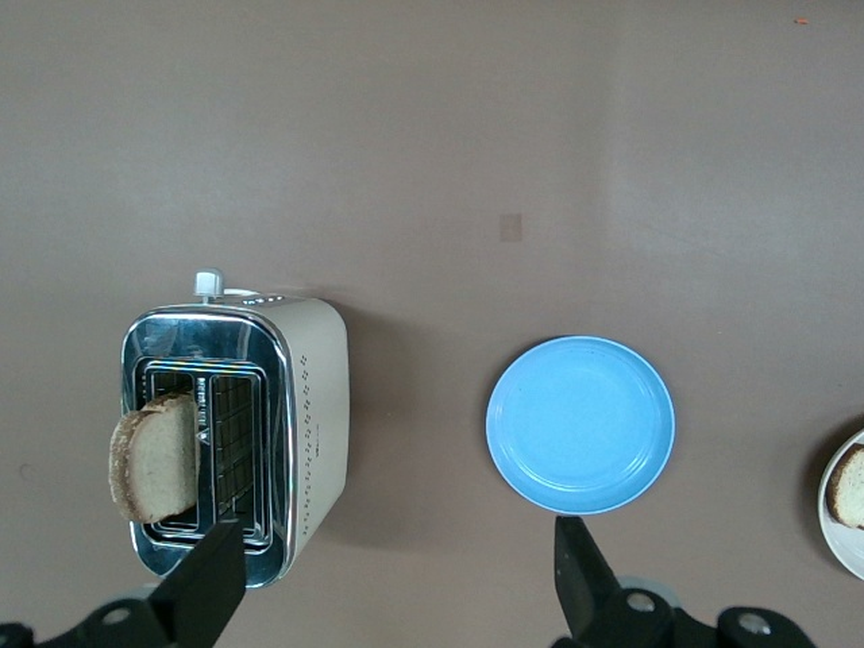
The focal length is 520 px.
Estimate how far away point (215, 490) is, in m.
0.450
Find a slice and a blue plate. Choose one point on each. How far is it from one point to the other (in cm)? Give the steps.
Slice: pixel (154, 446), depth ~ 42.1 cm
Blue plate: pixel (581, 417), depth ~ 57.7 cm
Offset in the image plane ~ 38.8 cm
Depth offset = 57.7 - 42.1 = 15.6 cm
Total distance = sqrt(offset in the image plane**2 + depth offset**2) = sqrt(38.8**2 + 15.6**2) = 41.8 cm
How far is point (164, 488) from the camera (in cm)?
43.3
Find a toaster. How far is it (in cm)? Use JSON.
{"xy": [259, 358], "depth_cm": 42.4}
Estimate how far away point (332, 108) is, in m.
0.571
